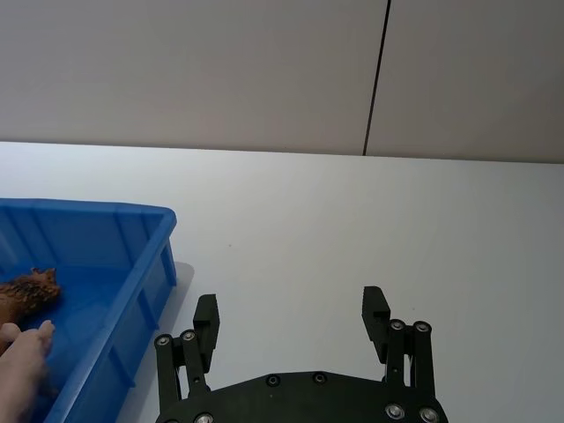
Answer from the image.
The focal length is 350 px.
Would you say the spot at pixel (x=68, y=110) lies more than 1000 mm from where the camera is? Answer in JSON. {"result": false}
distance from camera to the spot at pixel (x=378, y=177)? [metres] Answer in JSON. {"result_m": 0.475}
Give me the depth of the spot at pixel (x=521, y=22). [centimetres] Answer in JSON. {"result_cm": 41.2}
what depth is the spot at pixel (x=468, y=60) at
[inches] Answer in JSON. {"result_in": 17.4}
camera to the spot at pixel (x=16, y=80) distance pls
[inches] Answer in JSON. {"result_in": 19.5}
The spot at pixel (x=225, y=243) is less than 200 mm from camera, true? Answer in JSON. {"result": false}
